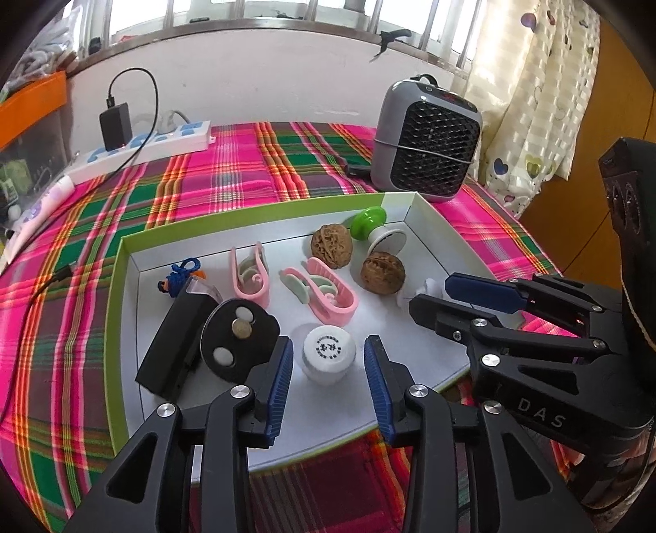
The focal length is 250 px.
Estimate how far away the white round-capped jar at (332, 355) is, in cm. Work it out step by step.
Physical span ≈ 2.7 cm
Edges: (301, 355), (356, 355)
Span in pixels = 356 - 301 = 55 px
Depth = focal length · physical span / span in pixels = 250 · 2.7 / 55 = 12.3 cm
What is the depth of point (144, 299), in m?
0.136
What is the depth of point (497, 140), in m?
0.503
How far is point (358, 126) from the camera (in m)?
0.442
